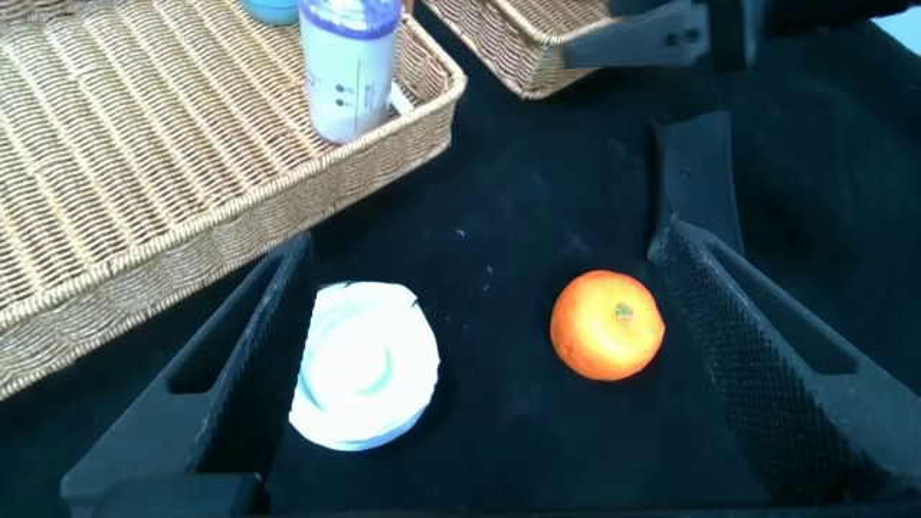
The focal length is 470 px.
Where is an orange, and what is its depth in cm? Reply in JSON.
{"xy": [606, 321], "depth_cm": 30.2}
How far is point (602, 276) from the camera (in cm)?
32.2
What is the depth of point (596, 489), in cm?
29.7
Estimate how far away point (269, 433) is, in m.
0.091
